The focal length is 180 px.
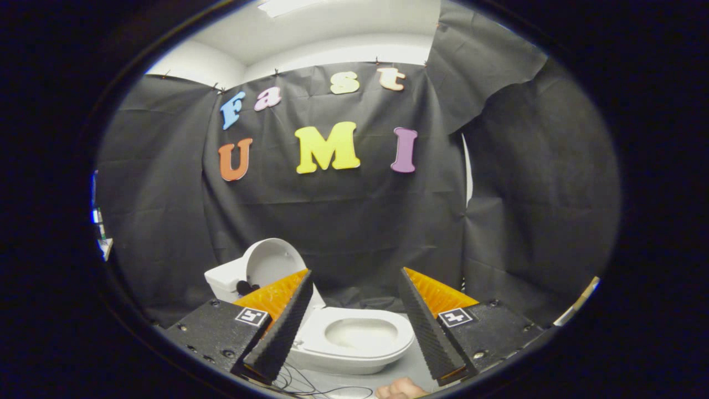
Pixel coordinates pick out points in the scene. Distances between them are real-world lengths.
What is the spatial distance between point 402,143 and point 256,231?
1.230m

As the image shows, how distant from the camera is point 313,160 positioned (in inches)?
43.02

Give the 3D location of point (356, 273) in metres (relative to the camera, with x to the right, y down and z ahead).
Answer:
(-0.018, 0.574, 1.167)

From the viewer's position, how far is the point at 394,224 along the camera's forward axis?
1128 mm

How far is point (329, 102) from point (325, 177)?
616mm

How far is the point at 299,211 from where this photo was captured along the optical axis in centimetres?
112.8

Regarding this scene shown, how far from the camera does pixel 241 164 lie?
1.094m

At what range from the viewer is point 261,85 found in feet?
3.436

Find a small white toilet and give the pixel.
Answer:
(355,339)

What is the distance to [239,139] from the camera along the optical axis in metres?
1.081

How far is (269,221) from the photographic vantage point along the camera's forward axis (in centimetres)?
112.9

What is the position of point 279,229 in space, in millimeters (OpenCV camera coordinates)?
(-548, 212, 1135)

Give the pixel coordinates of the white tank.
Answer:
(225,280)

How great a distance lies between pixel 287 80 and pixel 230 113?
60.5 centimetres

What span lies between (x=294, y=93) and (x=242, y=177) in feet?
2.702

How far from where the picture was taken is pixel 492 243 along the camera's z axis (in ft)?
2.300
